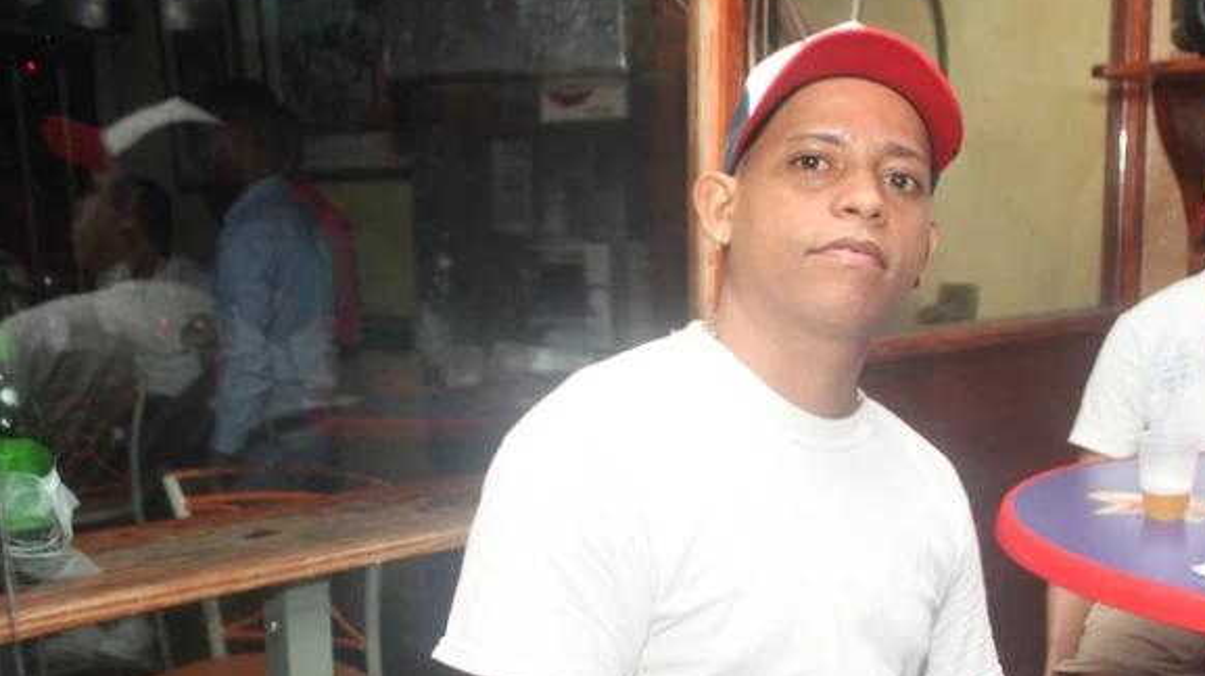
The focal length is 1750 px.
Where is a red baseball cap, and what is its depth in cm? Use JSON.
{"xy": [851, 63], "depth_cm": 148.3}
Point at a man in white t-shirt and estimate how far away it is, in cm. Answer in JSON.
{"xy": [763, 643], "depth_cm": 137.0}
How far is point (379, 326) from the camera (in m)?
2.198
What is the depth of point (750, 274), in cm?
146.9
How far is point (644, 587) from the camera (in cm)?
133.8
